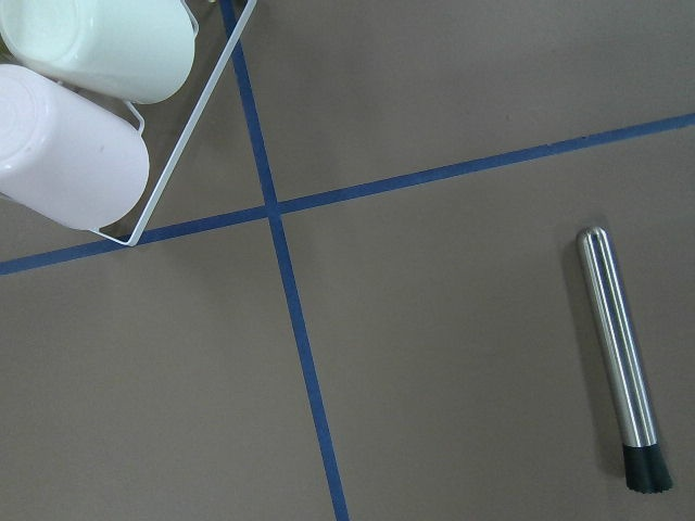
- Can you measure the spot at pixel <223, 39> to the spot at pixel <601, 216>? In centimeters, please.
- The spot at pixel <223, 39> and the spot at pixel <601, 216> are 34.1 centimeters apart.
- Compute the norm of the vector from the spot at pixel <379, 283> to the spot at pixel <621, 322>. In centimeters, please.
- From the spot at pixel <379, 283> to the spot at pixel <621, 322> it is 19.2 centimeters.
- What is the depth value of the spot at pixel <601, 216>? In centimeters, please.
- The spot at pixel <601, 216> is at a depth of 41.9 centimeters.
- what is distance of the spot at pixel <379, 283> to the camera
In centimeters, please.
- The camera is separated from the spot at pixel <379, 283> by 40.5 centimeters.
